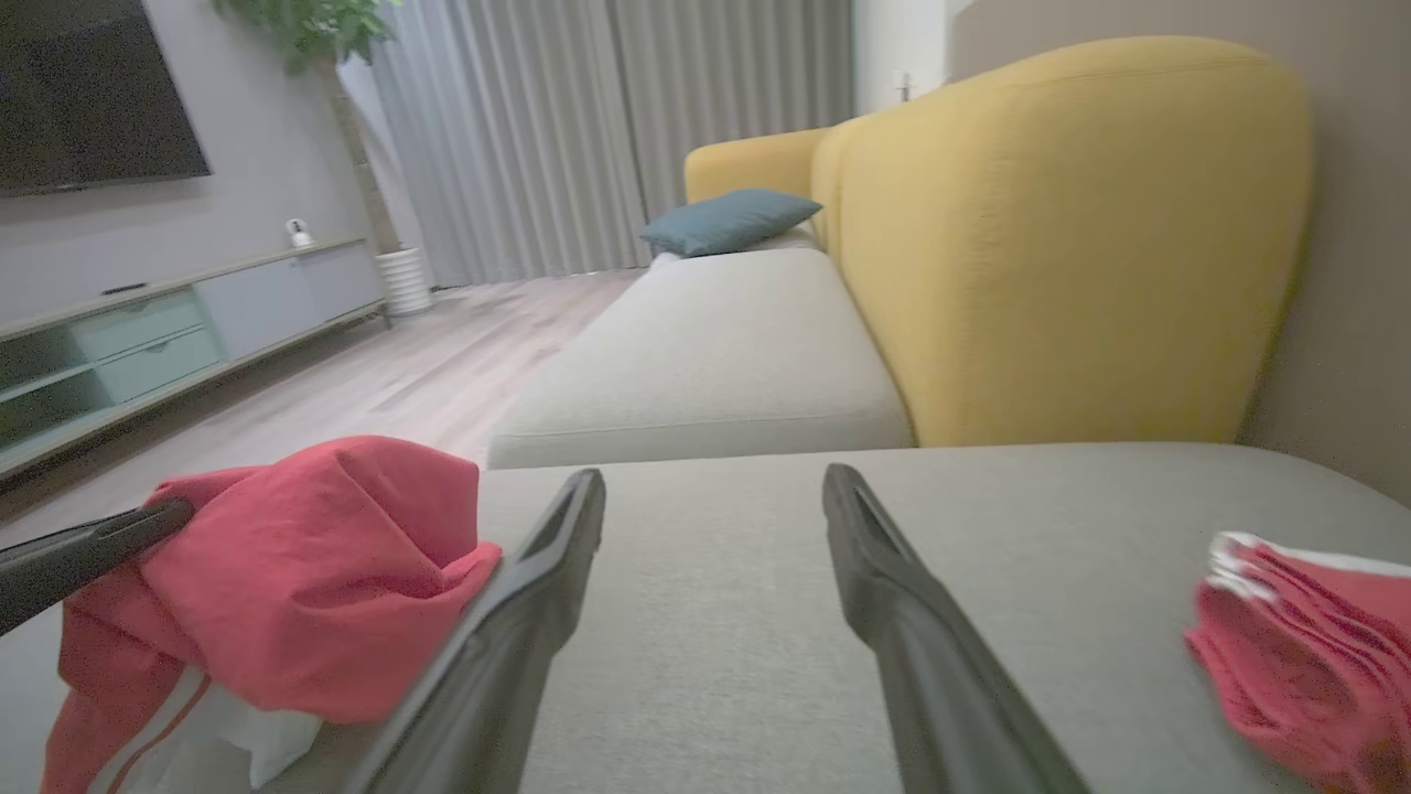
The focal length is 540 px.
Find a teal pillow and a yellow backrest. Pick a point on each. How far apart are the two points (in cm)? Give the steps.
Teal pillow: at (722, 224), depth: about 167.0 cm
Yellow backrest: at (1065, 216), depth: about 46.6 cm
Offset in the image plane: about 54.0 cm
Depth offset = 167.0 - 46.6 = 120.4 cm
Total distance = sqrt(offset in the image plane^2 + depth offset^2) = sqrt(54.0^2 + 120.4^2) = 132.0 cm
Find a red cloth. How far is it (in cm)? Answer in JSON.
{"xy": [301, 597], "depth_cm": 19.9}
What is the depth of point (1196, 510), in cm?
35.8
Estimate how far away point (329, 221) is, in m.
3.04
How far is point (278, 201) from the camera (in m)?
2.73
